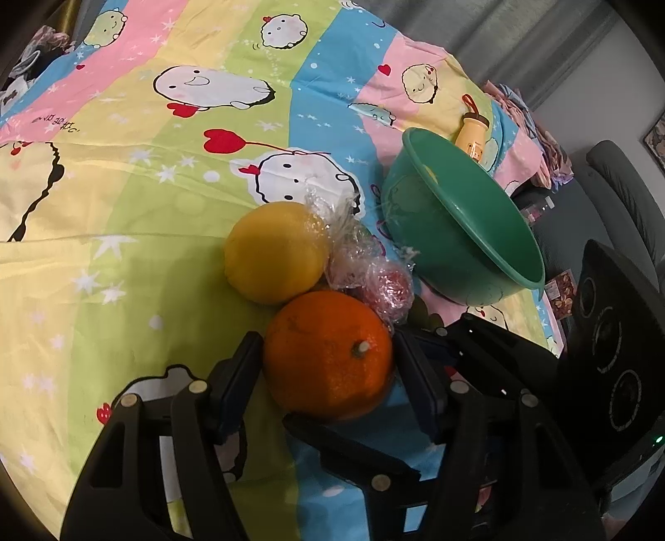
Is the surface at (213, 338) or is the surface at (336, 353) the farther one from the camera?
The surface at (213, 338)
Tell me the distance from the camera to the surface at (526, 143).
20.1 inches
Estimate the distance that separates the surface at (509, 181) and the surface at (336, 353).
31.6 inches
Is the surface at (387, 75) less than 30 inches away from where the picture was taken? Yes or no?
Yes
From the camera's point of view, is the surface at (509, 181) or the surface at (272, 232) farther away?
The surface at (509, 181)
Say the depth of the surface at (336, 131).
11.5 inches
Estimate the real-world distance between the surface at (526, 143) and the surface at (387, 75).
19.2 inches
